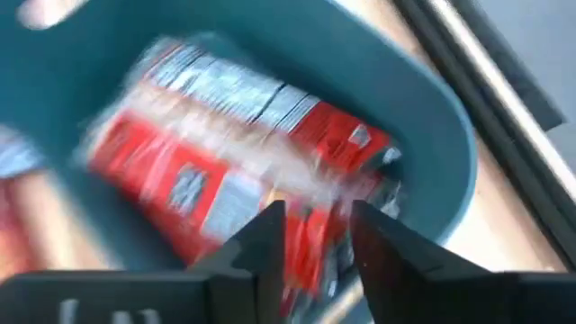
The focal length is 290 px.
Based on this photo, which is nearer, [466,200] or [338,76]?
[466,200]

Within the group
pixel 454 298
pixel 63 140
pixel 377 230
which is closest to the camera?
pixel 454 298

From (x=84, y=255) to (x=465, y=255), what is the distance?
31.1cm

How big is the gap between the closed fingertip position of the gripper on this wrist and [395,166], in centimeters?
8.7

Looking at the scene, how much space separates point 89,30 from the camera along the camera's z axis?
8.62 inches

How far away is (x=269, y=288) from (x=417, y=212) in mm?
104

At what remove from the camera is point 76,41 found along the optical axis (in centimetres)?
21.7

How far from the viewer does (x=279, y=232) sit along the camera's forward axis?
0.277ft

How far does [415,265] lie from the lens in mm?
61

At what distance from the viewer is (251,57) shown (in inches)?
9.67

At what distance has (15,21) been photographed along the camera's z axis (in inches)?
7.40

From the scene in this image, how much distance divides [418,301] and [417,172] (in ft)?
0.377

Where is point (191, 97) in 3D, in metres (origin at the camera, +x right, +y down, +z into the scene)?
(-0.059, -0.039, 0.174)

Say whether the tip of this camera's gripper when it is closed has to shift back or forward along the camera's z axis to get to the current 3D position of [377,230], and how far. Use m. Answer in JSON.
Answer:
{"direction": "back", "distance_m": 0.030}

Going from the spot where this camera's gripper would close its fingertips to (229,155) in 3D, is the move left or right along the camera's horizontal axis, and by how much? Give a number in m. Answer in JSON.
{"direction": "left", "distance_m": 0.043}

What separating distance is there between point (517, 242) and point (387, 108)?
15.9cm

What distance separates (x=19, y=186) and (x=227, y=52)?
232 mm

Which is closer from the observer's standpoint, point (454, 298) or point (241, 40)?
point (454, 298)

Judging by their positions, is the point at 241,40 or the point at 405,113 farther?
the point at 241,40

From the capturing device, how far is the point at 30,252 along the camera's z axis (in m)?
0.252

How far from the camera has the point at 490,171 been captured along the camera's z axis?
23.5 centimetres

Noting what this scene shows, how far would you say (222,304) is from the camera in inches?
1.59

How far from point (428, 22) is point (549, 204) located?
175 millimetres

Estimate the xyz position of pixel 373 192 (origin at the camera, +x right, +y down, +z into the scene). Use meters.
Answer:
(0.044, 0.015, 0.154)

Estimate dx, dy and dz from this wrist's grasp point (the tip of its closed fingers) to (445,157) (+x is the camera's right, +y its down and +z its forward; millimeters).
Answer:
(63, -21, 28)

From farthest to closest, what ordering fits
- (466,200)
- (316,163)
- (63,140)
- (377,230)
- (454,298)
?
1. (63,140)
2. (316,163)
3. (466,200)
4. (377,230)
5. (454,298)

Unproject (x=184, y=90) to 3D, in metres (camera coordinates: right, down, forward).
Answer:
(-0.063, -0.044, 0.177)
